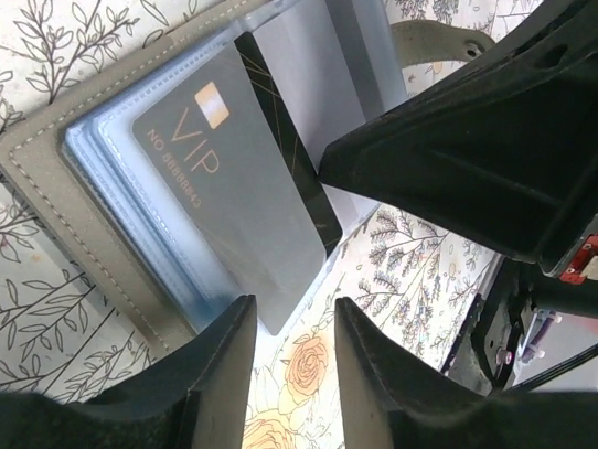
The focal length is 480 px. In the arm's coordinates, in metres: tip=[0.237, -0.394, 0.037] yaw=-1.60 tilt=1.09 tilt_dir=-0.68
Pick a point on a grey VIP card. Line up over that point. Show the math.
Grey VIP card: pixel (204, 137)
Going straight down, the gripper lands at: (263, 295)
Error right in the image ≈ -0.024 m
Error up in the image ≈ 0.049 m
Image right, in the arm's axes = (cos(yaw), sin(yaw)) = (cos(-1.60), sin(-1.60)) = (-0.029, -1.000)
Image up, in the arm's axes = (-sin(yaw), cos(yaw)) = (1.000, -0.029)
Move = error right × image right + error up × image up = -0.024 × (-0.029, -1.000) + 0.049 × (1.000, -0.029) = (0.050, 0.023) m
Target = tip + move = (0.237, -0.394) + (0.050, 0.023) = (0.287, -0.371) m
Distance to move = √(0.050² + 0.023²) = 0.055 m
Lined up before moving (within 0.02 m)? 0.055 ≥ 0.02, so no
